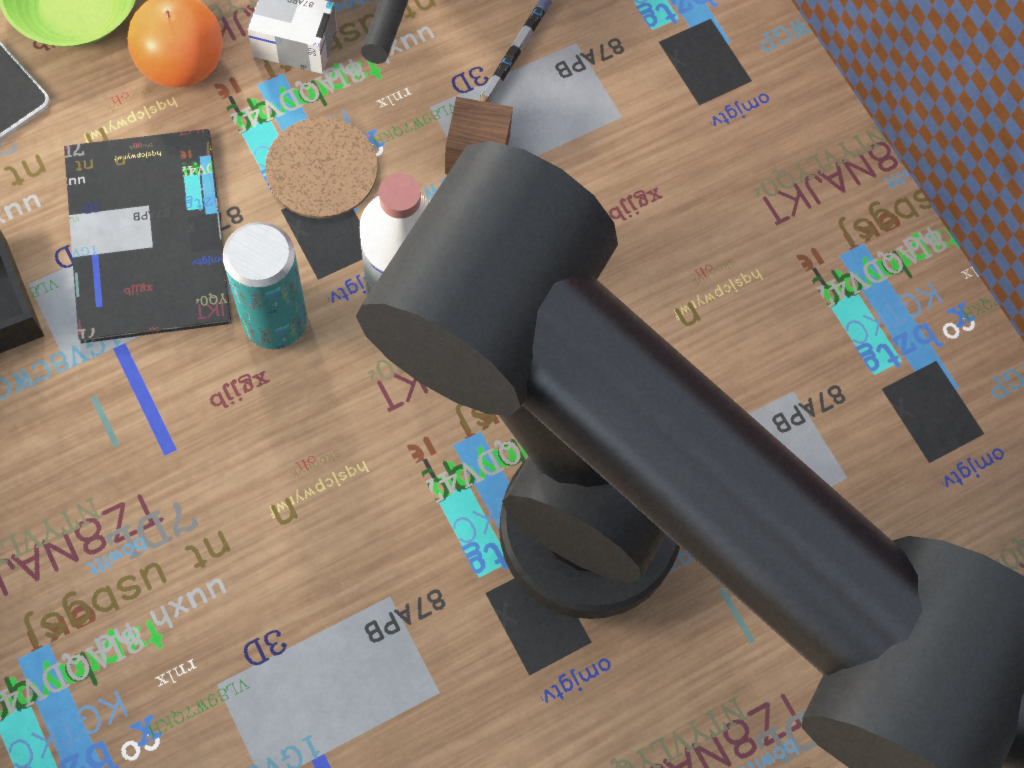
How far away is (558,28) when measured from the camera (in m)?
1.38

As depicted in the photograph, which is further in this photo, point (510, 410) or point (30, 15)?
point (30, 15)

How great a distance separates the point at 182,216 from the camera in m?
1.29

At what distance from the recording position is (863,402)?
1275 mm

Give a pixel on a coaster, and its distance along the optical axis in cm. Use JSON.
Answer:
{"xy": [321, 167], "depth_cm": 131.9}

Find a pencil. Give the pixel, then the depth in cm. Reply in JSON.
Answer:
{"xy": [515, 50], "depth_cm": 136.1}

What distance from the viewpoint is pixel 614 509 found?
3.295ft

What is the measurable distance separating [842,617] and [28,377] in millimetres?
709

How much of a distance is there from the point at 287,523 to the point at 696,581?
323 mm

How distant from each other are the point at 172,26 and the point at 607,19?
1.253 feet

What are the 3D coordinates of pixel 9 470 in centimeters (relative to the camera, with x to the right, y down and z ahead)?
(-39.4, 6.8, 121.9)

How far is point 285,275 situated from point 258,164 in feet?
0.69

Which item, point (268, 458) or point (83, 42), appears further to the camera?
point (83, 42)

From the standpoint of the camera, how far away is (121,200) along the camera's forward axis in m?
1.29

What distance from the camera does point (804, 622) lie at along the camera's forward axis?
84.9cm

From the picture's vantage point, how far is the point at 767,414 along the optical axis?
4.156ft

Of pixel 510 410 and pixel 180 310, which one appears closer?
pixel 510 410

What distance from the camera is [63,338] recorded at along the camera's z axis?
1.26 metres

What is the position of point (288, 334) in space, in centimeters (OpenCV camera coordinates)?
(-17.9, -4.0, 124.1)
